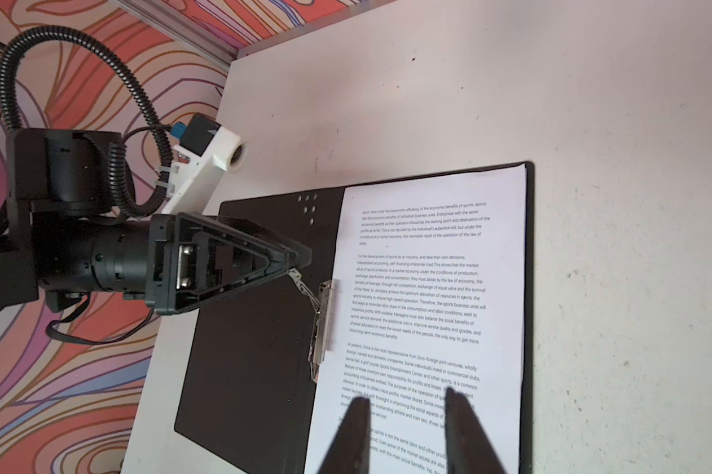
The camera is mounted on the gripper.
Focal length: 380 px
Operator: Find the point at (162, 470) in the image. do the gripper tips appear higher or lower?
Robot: higher
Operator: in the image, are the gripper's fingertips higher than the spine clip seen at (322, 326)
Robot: no
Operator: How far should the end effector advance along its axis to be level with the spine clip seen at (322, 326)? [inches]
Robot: ~9.6 inches
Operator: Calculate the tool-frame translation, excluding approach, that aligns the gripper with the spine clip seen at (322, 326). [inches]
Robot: 3.2 inches left and 8.2 inches down
